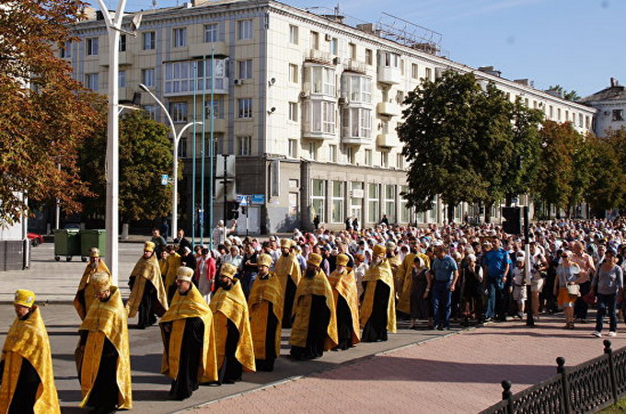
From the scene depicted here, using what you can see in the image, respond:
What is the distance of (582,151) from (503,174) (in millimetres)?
30764

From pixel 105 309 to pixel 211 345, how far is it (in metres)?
1.73

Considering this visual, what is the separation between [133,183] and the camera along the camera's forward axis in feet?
165

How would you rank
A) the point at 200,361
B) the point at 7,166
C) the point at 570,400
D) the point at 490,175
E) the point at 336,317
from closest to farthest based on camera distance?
the point at 570,400 → the point at 200,361 → the point at 336,317 → the point at 7,166 → the point at 490,175

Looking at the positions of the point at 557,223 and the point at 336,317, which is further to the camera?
the point at 557,223

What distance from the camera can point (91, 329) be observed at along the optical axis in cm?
912

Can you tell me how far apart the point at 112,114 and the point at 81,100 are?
4372mm

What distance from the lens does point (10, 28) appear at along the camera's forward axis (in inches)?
763

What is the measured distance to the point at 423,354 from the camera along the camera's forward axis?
1355 cm

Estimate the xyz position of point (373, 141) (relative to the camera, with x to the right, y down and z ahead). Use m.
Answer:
(4.94, -5.39, 65.88)

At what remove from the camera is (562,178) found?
7319 cm

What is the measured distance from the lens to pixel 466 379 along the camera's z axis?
11578 mm

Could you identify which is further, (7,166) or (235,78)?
(235,78)

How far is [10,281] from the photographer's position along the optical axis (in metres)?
25.4

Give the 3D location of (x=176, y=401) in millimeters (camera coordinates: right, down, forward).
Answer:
(-1672, 2381, 9844)

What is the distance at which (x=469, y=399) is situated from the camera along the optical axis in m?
10.4

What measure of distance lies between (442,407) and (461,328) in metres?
7.03

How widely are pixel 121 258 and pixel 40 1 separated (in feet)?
57.0

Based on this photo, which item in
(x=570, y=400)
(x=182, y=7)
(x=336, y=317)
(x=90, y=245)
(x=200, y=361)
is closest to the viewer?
(x=570, y=400)

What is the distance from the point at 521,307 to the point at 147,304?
871 cm

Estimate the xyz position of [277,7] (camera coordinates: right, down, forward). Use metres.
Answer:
(-2.46, -13.81, 55.75)

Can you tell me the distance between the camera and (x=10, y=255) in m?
29.4

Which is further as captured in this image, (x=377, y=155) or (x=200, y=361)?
(x=377, y=155)
